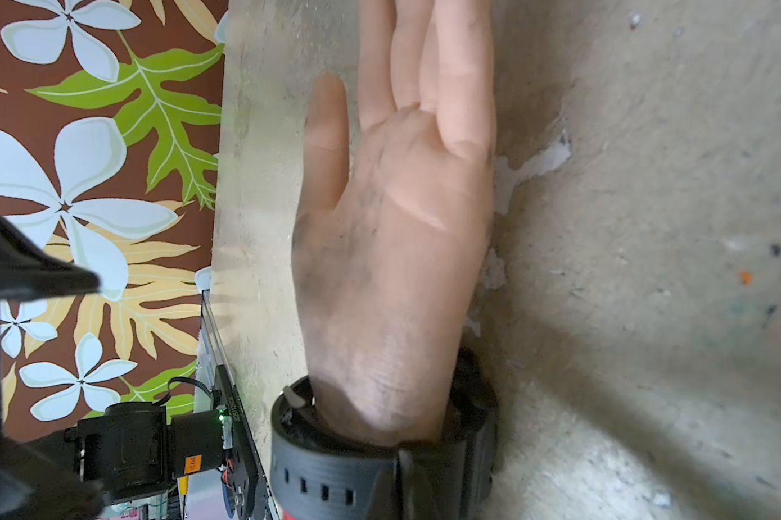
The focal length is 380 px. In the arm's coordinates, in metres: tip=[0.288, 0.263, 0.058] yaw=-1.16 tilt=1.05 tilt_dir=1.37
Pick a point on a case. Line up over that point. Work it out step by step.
Case: at (473, 434)
Going straight down, the gripper lands at: (455, 470)
Offset right in the picture ≈ -0.001 m
Offset up in the picture ≈ 0.007 m
Picture right, in the arm's axes = (cos(yaw), sin(yaw)) = (cos(-1.16), sin(-1.16)) = (0.399, -0.917)
Picture up, in the arm's axes = (-sin(yaw), cos(yaw)) = (0.917, 0.399)
Move = offset right * picture right + offset up * picture up = -0.001 * (0.399, -0.917) + 0.007 * (0.917, 0.399) = (0.006, 0.004) m
Target = tip + move = (0.288, 0.263) + (0.006, 0.004) = (0.294, 0.267) m
Distance to move = sqrt(0.006^2 + 0.004^2) = 0.007 m
Lined up already (within 0.02 m)? 0.007 < 0.02, so yes
